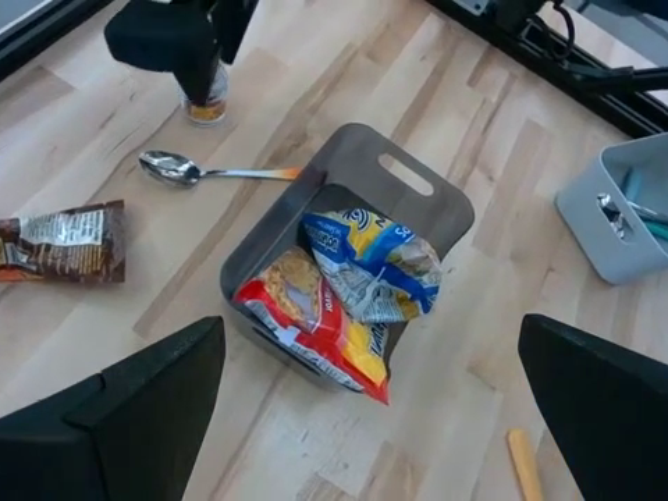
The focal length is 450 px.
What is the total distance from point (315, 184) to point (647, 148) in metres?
0.387

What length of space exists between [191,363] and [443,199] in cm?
34.0

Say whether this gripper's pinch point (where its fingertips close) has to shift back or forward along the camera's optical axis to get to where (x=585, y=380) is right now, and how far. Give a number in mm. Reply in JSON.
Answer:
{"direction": "back", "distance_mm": 26}

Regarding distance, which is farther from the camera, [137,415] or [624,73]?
[624,73]

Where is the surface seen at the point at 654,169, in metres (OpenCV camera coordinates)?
(0.395, -0.100, 0.551)

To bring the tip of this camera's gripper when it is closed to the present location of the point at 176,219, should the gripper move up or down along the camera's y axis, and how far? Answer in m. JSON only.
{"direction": "up", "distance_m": 0.047}

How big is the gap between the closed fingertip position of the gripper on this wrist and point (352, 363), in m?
0.173

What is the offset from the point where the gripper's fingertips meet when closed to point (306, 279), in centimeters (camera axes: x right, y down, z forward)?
(-2.9, 0.0, 20.8)

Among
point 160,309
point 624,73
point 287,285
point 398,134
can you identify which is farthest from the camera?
point 624,73

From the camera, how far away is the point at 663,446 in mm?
66

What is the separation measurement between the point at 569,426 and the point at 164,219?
36.5 cm

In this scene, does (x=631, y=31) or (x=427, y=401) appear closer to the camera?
(x=427, y=401)

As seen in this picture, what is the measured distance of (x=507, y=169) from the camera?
52.6 centimetres

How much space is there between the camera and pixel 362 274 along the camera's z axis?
0.310 metres

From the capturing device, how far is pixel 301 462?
0.345 metres

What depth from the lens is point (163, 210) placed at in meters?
0.393

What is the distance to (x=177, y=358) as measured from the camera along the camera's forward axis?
0.267ft

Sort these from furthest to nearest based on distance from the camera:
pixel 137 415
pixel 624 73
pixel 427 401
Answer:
pixel 624 73 > pixel 427 401 > pixel 137 415

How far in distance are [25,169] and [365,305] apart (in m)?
0.305

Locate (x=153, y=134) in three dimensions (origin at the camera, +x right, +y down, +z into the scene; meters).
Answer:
(-0.168, -0.108, 0.419)

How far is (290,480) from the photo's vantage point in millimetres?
338

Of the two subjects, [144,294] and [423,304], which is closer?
[423,304]

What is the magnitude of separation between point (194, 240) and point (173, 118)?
0.128 metres

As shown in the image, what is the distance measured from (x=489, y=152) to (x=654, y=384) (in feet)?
1.628

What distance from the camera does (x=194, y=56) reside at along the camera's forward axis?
286 millimetres

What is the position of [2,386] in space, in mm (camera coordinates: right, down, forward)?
(-233, 95, 311)

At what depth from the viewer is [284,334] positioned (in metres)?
0.281
